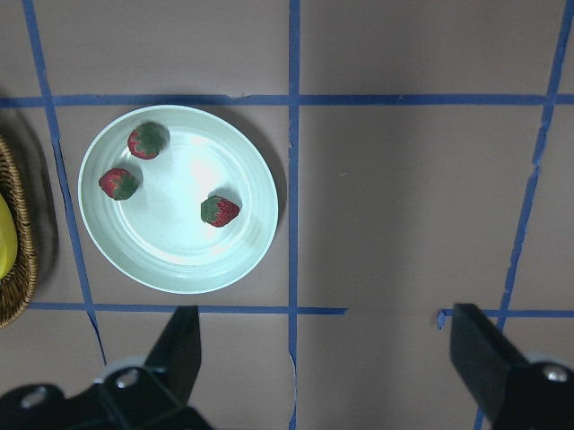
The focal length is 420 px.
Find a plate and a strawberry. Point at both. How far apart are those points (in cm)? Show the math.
Plate: at (152, 235), depth ≈ 44.5 cm
Strawberry: at (218, 210), depth ≈ 40.7 cm
Difference across the image ≈ 8.0 cm
Depth difference = 44.5 - 40.7 = 3.8 cm
Straight-line distance = sqrt(difference across the image^2 + depth difference^2) = sqrt(8.0^2 + 3.8^2) = 8.9 cm
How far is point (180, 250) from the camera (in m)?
0.449
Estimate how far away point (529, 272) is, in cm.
45.2
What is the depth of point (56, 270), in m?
0.471
